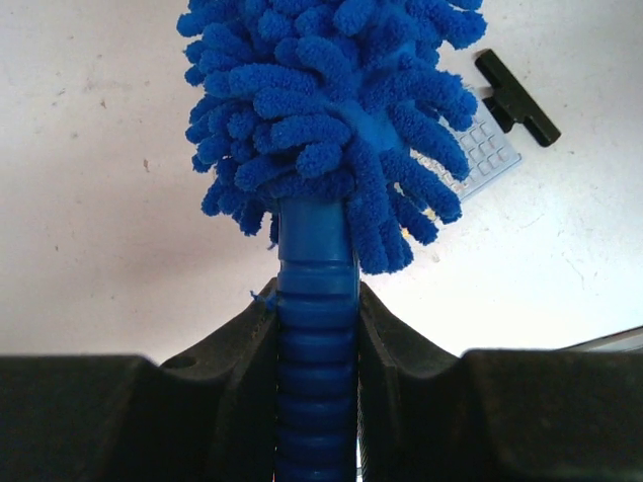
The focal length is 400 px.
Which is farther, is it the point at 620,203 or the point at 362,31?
the point at 620,203

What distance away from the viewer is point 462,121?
4.25 inches

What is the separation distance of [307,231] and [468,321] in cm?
26.9

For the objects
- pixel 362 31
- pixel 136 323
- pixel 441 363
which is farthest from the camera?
pixel 136 323

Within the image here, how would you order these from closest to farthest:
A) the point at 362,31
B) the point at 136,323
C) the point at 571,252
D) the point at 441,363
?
the point at 441,363
the point at 362,31
the point at 136,323
the point at 571,252

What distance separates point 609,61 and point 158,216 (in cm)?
42.6

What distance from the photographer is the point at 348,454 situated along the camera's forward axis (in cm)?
11.2

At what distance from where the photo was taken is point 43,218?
1.047 feet

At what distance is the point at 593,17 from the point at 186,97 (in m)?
0.377

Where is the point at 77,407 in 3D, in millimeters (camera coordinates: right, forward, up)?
(-19, 31, -13)

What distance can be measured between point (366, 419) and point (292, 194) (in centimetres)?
6.1

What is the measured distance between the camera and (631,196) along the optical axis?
35.4 centimetres

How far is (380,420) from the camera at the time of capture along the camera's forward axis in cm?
7.5

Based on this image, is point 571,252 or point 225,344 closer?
point 225,344

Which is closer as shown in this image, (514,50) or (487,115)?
(487,115)

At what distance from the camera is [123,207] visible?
1.063ft

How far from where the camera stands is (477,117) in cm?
33.2

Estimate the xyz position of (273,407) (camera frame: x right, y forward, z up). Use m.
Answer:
(-0.013, 0.109, -0.046)

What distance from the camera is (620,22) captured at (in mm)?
366

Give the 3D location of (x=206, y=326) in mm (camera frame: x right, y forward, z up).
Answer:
(-93, 322, -69)

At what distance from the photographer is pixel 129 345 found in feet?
1.040

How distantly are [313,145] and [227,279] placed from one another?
0.243 meters

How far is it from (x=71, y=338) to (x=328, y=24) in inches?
12.68
